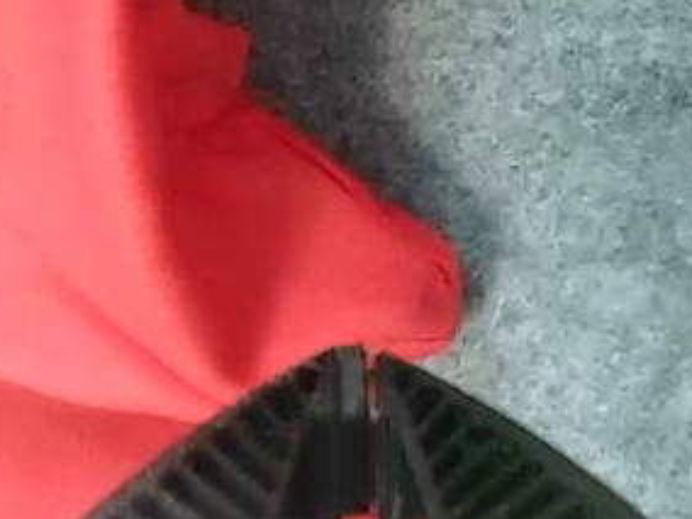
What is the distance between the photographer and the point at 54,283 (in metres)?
0.166

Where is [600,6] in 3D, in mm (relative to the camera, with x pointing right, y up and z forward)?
(41, 41, 175)

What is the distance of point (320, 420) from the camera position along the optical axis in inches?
4.65

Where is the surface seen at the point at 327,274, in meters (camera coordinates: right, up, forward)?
(-0.003, -0.002, 0.165)

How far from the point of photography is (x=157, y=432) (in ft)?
0.649

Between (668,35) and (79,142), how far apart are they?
9.4 cm

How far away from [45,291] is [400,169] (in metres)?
0.061

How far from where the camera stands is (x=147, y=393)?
163mm

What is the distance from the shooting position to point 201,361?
15.2 centimetres

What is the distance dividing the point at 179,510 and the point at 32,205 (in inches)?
2.73

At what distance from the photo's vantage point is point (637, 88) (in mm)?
176

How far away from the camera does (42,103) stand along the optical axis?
0.145 meters

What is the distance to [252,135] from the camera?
16.9 cm

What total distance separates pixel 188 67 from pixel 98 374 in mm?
48

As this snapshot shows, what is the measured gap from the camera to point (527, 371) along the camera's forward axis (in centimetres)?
19.0

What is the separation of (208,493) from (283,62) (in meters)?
0.104

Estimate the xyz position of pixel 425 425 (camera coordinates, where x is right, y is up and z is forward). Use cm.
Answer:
(0.9, -1.8, 11.9)

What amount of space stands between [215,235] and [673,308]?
3.06 inches
